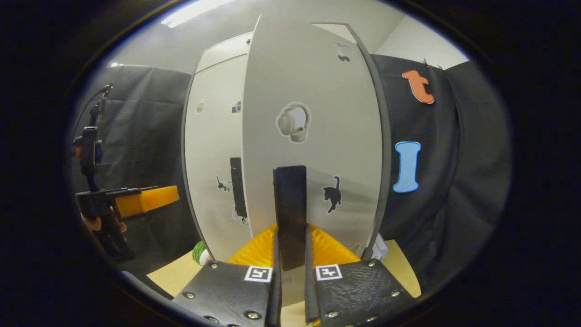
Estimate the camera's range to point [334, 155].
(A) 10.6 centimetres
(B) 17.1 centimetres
(B) 17.1 centimetres
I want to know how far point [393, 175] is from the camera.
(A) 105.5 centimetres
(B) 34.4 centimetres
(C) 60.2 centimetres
(C) 60.2 centimetres
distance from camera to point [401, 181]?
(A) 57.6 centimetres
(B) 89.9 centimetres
(A) 57.6 centimetres
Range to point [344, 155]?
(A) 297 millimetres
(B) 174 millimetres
(B) 174 millimetres
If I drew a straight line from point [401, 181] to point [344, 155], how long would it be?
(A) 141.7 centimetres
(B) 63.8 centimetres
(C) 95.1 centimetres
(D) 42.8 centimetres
(B) 63.8 centimetres
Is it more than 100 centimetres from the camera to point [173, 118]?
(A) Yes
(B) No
(B) No
